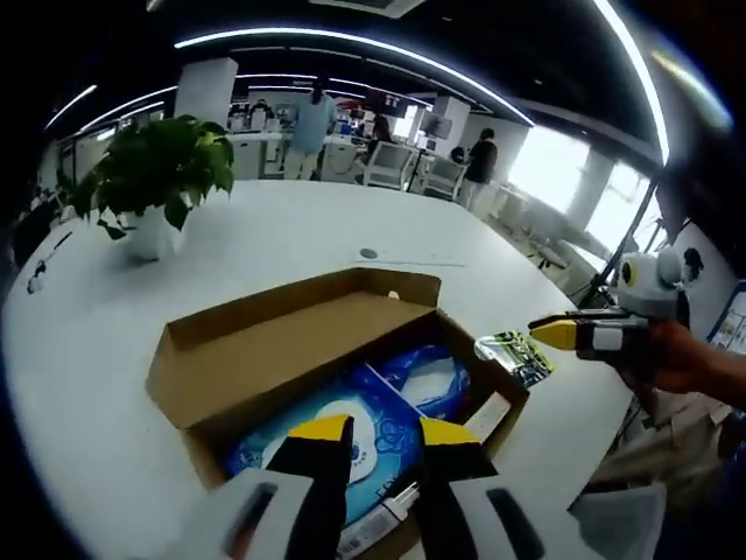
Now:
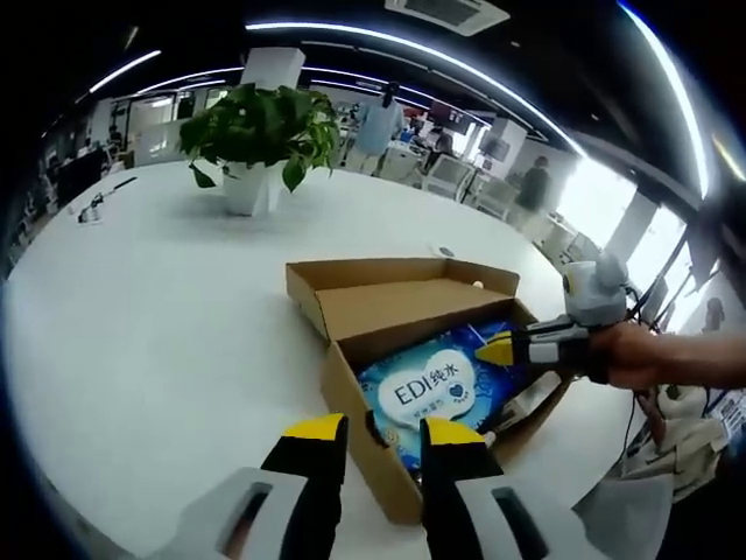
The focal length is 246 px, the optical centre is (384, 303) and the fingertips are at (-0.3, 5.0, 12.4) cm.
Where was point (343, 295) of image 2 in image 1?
[222, 348]
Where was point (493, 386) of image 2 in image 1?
[401, 438]
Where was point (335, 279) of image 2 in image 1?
[222, 324]
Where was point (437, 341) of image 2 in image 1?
[329, 389]
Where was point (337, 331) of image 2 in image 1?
[187, 416]
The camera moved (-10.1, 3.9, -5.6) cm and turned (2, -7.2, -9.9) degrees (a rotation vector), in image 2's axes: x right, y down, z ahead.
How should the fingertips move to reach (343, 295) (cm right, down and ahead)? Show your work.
In image 1: (222, 348)
Lens distortion: too large to triangulate
Depth ≈ 30.1 cm
Right of the camera = (x − centre x) × depth / focal length = (343 − 384) × 30.1 / 246 = -5.0 cm
Down from the camera = (y − centre y) × depth / focal length = (295 − 303) × 30.1 / 246 = -1.0 cm
Offset = (right, down, depth) − fingertips = (-5.0, -1.0, 30.1) − (-0.3, 5.0, 12.4) = (-4.7, -6.0, 17.7) cm
Between the fingers? no
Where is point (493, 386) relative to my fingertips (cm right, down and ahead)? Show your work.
In image 1: (401, 438)
Lens distortion: too large to triangulate
Depth ≈ 24.2 cm
Right of the camera ≈ 12.1 cm
Down from the camera ≈ 9.2 cm
Offset = (right, down, depth) − fingertips = (12.1, 9.2, 24.2) − (-0.3, 5.0, 12.4) = (12.4, 4.2, 11.8) cm
Between the fingers? no
